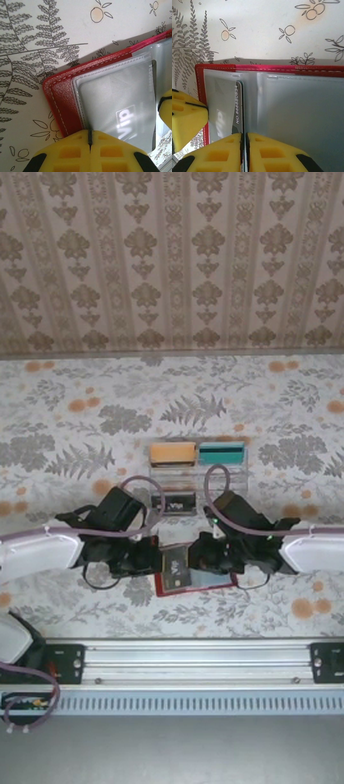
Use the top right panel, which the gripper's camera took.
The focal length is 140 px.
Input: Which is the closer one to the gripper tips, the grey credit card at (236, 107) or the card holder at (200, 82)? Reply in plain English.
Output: From the fingertips, the nearer of the grey credit card at (236, 107) and the card holder at (200, 82) is the grey credit card.
